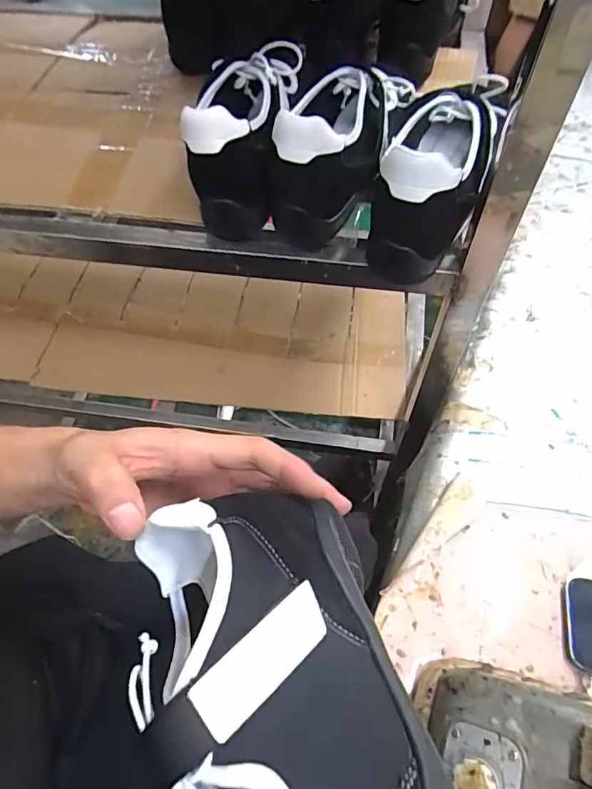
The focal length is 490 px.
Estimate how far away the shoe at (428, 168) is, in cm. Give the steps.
Edges: (482, 78), (404, 285)
Physical span across the line of sight ≈ 18.6 cm
Apparent span = √((482 − 404)² + (285 − 78)²) = 221 px
Distance from the camera = focal length × physical span ÷ apparent span = 490 × 18.6 ÷ 221 = 41.2 cm
